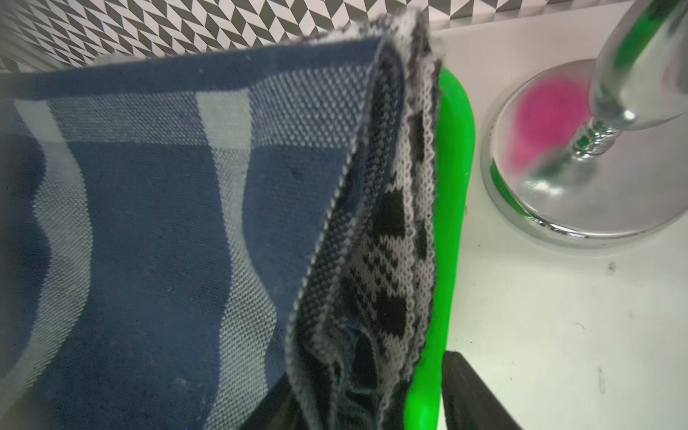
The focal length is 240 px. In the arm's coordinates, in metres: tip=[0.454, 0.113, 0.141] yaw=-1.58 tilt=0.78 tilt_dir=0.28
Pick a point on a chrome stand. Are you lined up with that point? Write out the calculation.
Chrome stand: pixel (581, 178)
Going straight down, the gripper lands at: (395, 320)
Offset right in the image ≈ 0.152 m
Offset up in the image ≈ 0.105 m
Image right, in the arm's axes = (cos(yaw), sin(yaw)) = (cos(-1.58), sin(-1.58)) = (-0.009, -1.000)
Image up, in the arm's axes = (-sin(yaw), cos(yaw)) = (1.000, -0.009)
Move = offset right · image right + offset up · image up = 0.152 · (-0.009, -1.000) + 0.105 · (1.000, -0.009) = (0.104, -0.153) m
Target = tip + move = (0.454, 0.113) + (0.104, -0.153) = (0.558, -0.040) m
Distance to move = √(0.104² + (-0.153)²) = 0.185 m
Lined up (within 0.02 m)? 0.185 ≥ 0.02, so no
